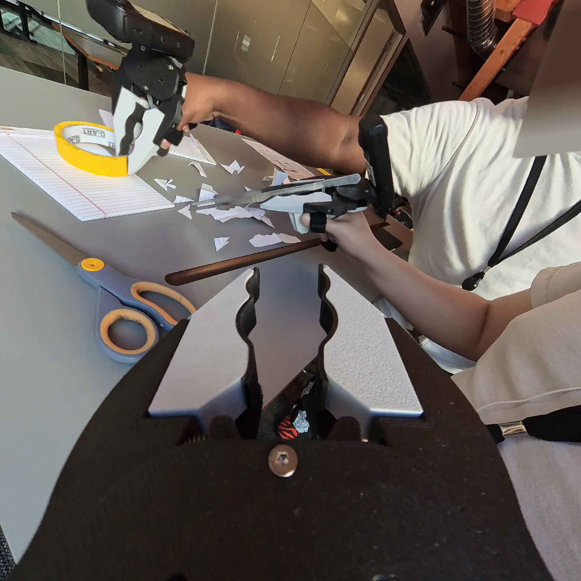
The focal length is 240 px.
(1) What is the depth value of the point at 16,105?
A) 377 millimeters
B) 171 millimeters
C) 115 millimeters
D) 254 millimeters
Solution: A) 377 millimeters
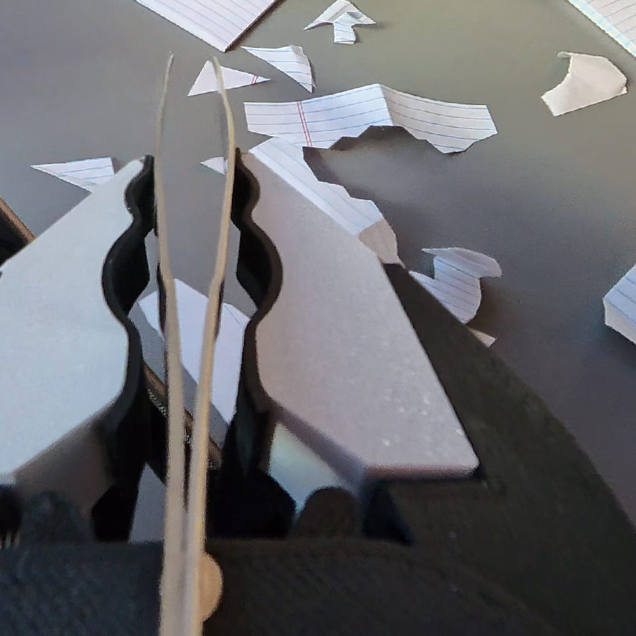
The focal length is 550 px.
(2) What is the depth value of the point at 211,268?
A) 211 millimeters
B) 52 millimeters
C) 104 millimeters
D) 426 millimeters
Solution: A) 211 millimeters
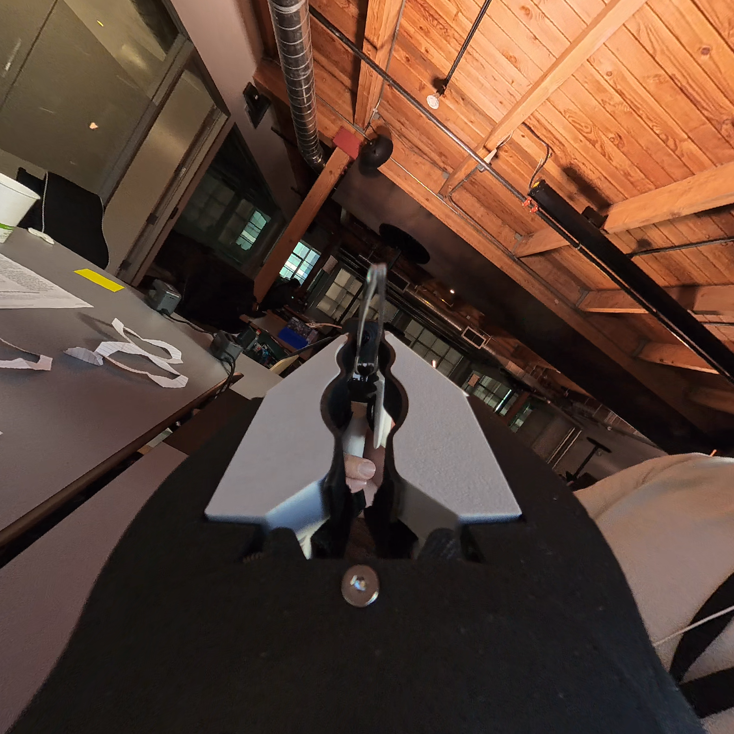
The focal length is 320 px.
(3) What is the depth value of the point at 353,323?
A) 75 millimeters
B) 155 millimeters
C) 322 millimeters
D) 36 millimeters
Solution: C) 322 millimeters
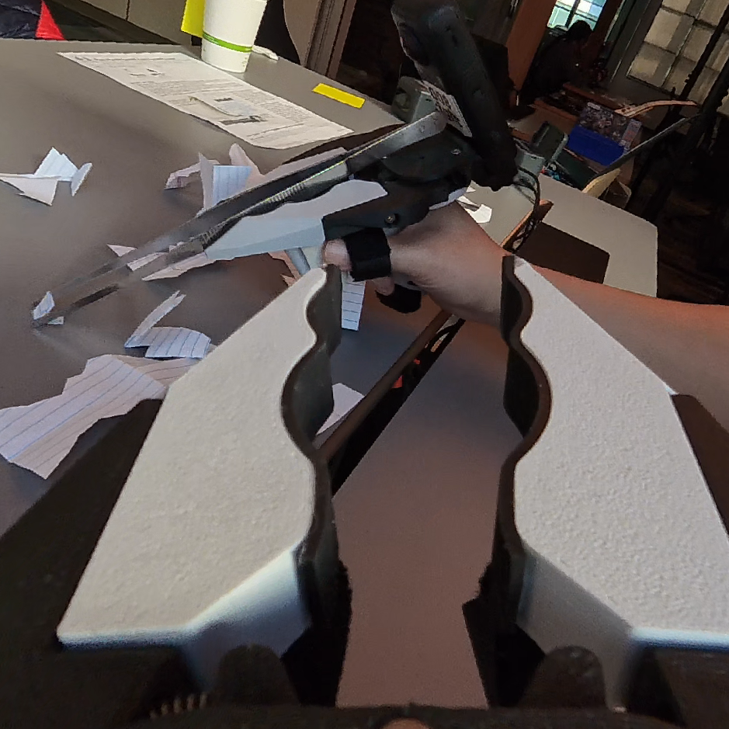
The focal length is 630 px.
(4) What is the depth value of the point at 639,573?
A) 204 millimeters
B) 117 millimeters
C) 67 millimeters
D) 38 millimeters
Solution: C) 67 millimeters
